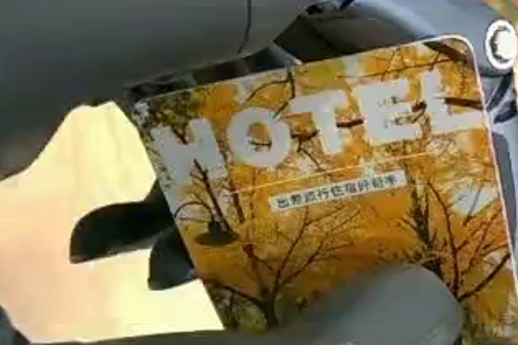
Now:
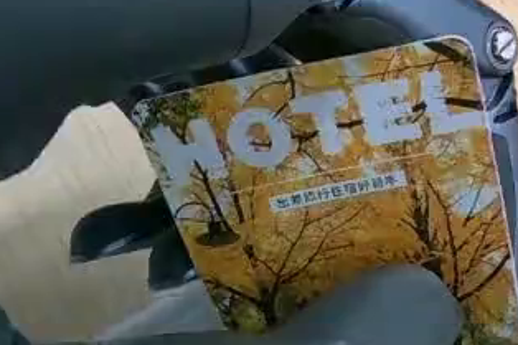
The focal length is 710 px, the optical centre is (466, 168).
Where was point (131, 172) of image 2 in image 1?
out of view
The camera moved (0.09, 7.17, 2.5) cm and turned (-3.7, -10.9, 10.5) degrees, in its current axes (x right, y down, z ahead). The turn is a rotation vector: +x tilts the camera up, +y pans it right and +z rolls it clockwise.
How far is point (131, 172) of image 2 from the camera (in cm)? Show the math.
Match in image 1: out of view, so can't triangulate
Depth ≈ 21.1 cm
